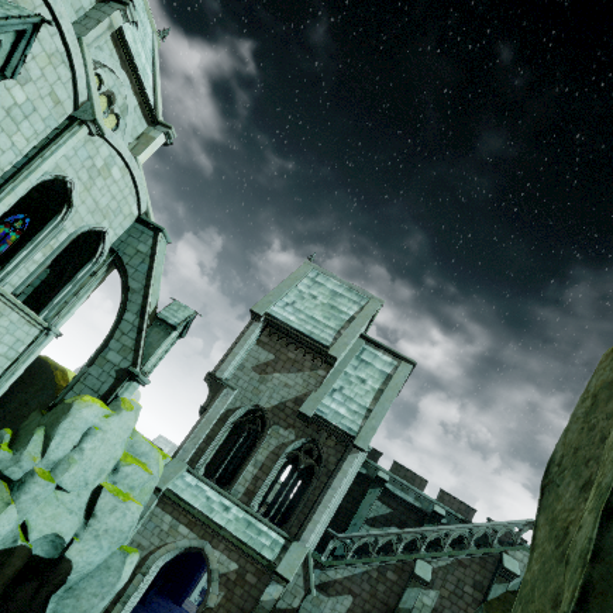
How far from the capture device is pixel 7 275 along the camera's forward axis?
1638 cm

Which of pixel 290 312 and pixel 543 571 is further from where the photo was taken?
pixel 290 312

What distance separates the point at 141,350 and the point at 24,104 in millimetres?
8952

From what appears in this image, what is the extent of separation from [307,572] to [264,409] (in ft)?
25.2

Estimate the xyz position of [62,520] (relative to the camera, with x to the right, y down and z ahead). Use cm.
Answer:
(-847, 746, 1503)

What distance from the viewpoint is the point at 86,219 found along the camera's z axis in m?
18.6

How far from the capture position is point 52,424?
15.1 meters

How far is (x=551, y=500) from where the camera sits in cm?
519

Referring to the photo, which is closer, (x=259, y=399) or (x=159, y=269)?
(x=159, y=269)

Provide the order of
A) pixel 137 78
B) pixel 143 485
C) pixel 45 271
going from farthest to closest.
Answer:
pixel 137 78
pixel 45 271
pixel 143 485

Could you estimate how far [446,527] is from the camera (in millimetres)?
20030

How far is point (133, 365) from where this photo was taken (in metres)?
17.7

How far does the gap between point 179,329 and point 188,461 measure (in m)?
6.76

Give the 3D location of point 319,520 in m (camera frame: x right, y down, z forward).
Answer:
(0.55, 9.71, 19.55)

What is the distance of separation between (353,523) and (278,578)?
18.9 feet

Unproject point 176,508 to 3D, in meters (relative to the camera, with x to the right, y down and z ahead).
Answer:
(-5.86, 9.12, 19.58)

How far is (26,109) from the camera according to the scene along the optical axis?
14.6 m

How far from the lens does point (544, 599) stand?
415 cm

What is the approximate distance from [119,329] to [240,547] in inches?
418

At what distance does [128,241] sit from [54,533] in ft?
39.7

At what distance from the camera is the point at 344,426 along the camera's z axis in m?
21.6

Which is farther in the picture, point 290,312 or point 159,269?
point 290,312

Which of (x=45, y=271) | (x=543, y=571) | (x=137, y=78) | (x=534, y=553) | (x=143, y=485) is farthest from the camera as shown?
(x=137, y=78)
